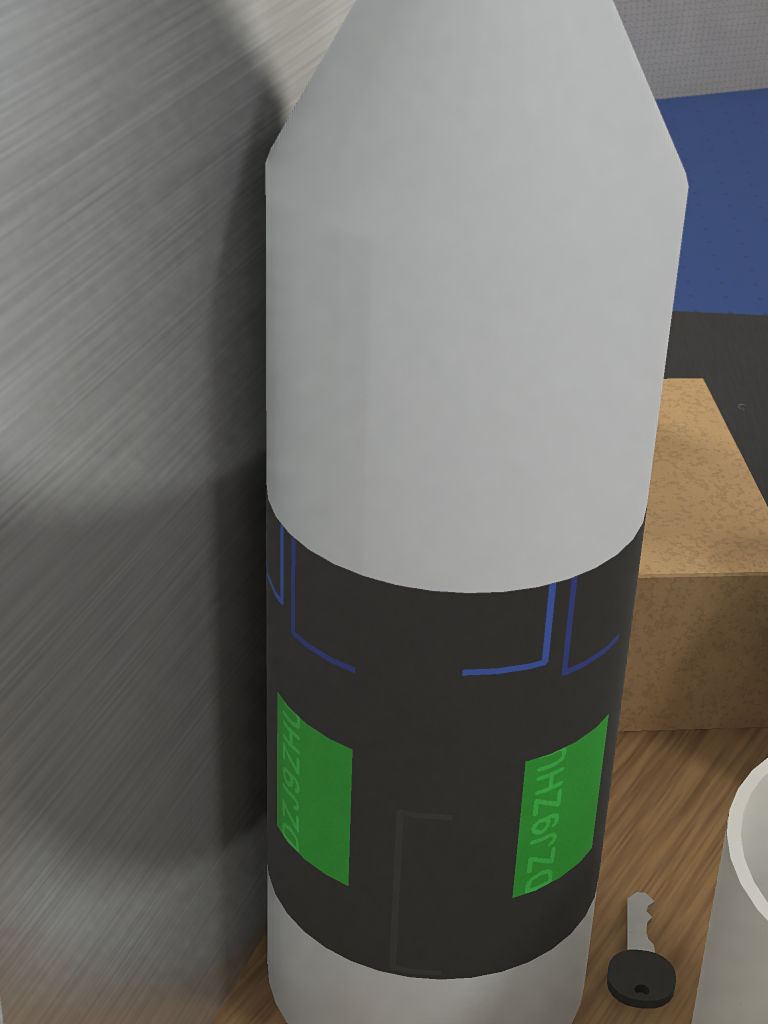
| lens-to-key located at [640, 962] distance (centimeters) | 49.5 |
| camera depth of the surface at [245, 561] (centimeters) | 42.5 |
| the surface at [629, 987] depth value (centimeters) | 48.7 |
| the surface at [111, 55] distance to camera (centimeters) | 31.0 |
